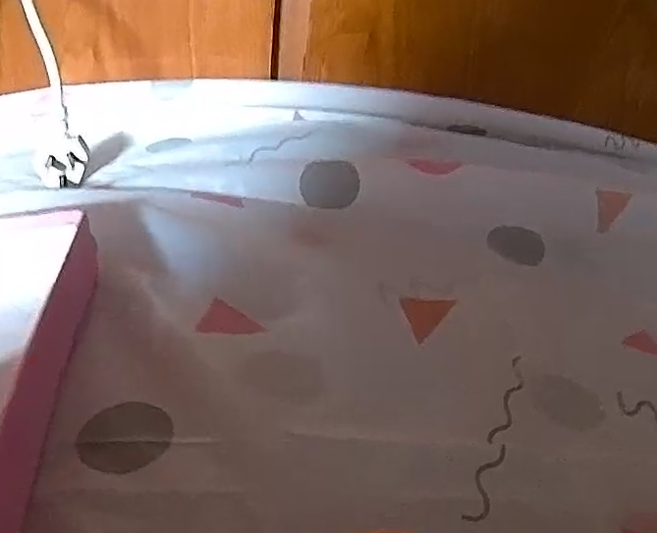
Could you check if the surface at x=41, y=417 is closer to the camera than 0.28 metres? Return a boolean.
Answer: True
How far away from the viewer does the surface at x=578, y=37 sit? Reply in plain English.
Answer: I'd estimate 0.425 metres.
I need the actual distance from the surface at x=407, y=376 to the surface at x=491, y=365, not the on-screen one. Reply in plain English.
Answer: Around 0.035 metres.
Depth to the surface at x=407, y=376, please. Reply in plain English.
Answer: The surface at x=407, y=376 sits about 0.205 metres away.
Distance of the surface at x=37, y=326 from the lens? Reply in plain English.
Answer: Estimated at 0.164 metres.
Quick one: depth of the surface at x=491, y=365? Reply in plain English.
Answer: That's 0.216 metres.
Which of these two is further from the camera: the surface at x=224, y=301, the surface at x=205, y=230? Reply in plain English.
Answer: The surface at x=205, y=230 sits farther back.
